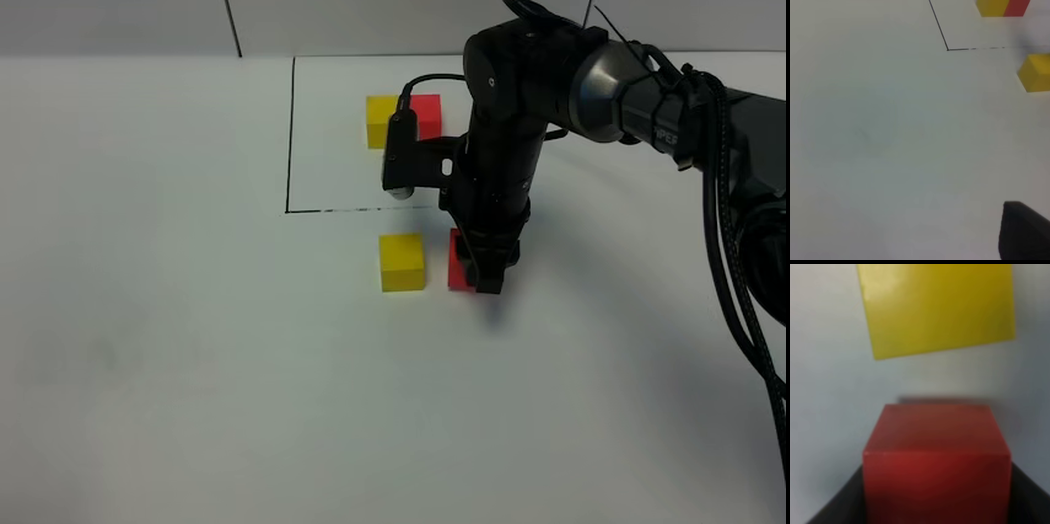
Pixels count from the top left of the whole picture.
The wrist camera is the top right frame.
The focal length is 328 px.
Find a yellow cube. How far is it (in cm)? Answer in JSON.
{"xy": [1038, 72], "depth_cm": 46.2}
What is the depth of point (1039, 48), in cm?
54.4
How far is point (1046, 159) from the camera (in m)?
0.423
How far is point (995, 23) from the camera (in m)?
0.576
